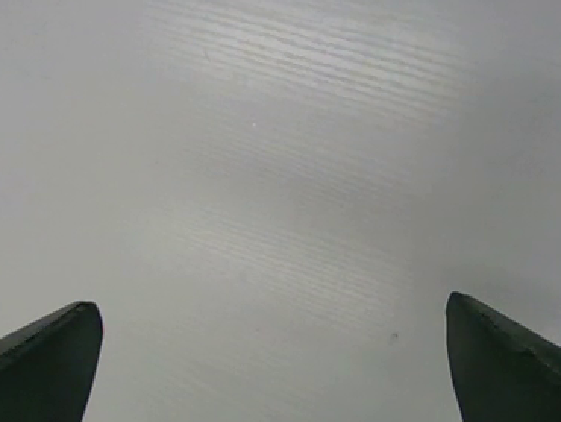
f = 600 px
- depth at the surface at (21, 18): 15.2 inches
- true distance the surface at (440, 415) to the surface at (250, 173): 6.2 inches
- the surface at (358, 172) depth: 11.7 inches
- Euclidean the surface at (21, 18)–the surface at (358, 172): 9.6 inches
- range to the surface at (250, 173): 12.8 inches
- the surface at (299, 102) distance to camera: 12.1 inches
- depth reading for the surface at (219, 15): 12.6 inches
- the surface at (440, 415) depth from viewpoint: 11.5 inches
